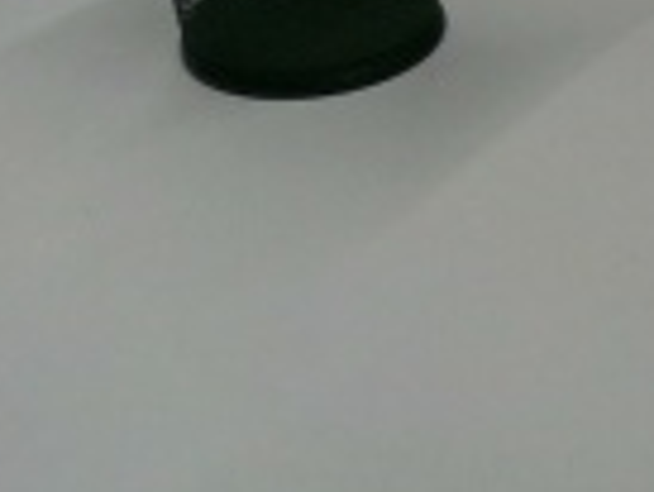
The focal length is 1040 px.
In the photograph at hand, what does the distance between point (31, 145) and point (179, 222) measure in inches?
2.66

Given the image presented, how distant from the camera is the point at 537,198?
0.25m

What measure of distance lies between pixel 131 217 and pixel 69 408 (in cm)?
6.9

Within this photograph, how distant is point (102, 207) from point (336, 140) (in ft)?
0.21

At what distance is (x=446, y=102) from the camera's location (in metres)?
0.30

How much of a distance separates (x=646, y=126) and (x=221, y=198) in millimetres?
113

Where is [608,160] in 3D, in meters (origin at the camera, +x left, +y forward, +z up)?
(-0.072, 0.264, 0.021)

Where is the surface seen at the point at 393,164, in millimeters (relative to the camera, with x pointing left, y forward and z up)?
(-18, 274, 21)

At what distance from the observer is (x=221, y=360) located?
8.56 inches

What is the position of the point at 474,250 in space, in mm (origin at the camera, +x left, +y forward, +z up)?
(-34, 239, -1)

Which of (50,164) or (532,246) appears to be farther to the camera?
(50,164)

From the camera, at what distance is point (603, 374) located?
0.20m

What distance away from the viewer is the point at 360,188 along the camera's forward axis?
0.27m

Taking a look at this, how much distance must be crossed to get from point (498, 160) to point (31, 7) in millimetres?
203

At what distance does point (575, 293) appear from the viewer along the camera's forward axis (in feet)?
0.73

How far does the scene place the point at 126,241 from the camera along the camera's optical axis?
0.26m

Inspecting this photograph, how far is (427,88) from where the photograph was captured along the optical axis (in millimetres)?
306

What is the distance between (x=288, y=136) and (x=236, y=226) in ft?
0.14

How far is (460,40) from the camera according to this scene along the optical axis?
0.33 m
